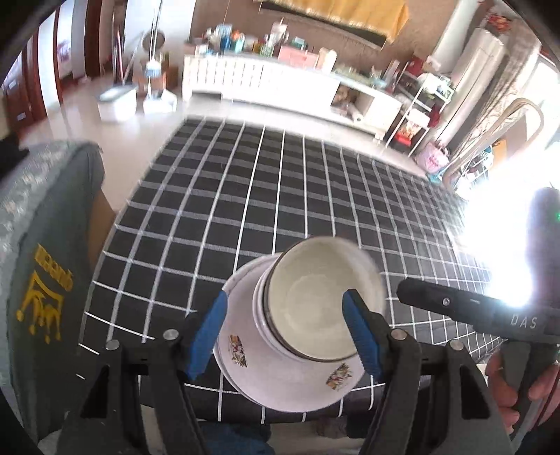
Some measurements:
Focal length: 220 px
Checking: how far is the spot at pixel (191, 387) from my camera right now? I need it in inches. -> 5.6 in.
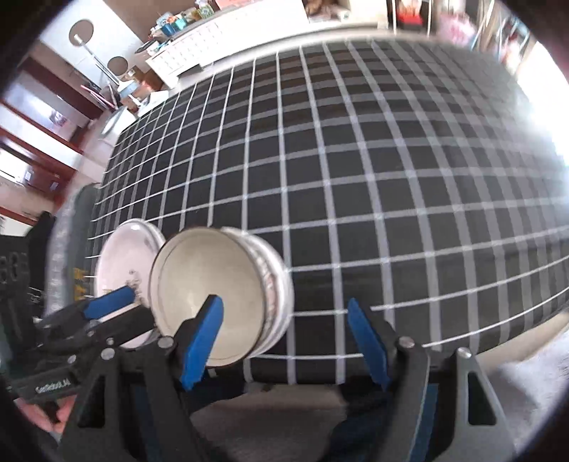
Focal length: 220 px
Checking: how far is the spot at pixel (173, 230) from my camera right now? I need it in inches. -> 11.4 in.
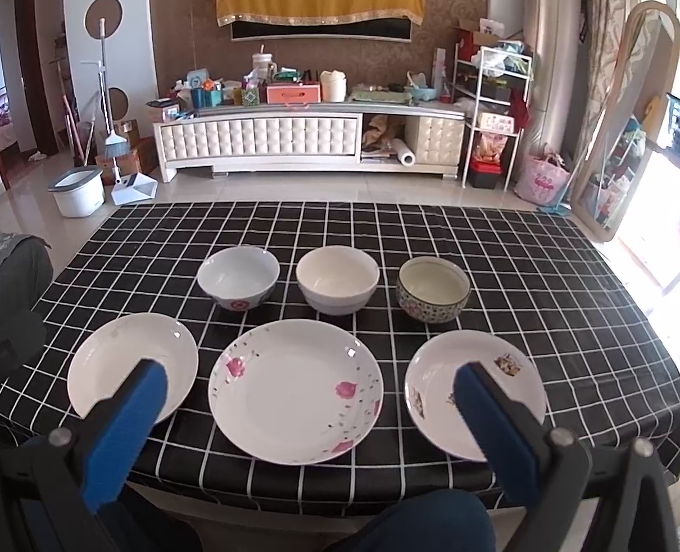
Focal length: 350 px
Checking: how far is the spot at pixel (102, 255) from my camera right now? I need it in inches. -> 22.1 in.
